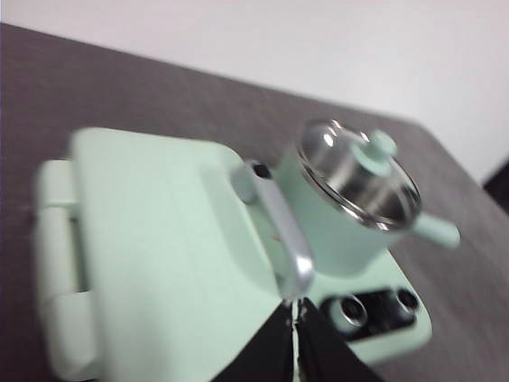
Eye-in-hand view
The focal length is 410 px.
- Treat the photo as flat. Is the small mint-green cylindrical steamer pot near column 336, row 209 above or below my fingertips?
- In the photo, the small mint-green cylindrical steamer pot near column 336, row 209 is above the fingertips.
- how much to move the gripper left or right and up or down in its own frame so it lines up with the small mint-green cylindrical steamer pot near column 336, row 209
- You'd move 3.6 cm to the right and 5.5 cm down.
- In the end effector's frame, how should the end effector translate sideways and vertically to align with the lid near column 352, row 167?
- Aligning the claw with the lid near column 352, row 167 in the tool frame takes 5.6 cm to the right and 2.9 cm down.
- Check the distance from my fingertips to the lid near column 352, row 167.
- Around 30.2 cm to the lid near column 352, row 167.
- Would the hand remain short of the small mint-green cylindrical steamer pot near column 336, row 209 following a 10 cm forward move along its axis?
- Yes
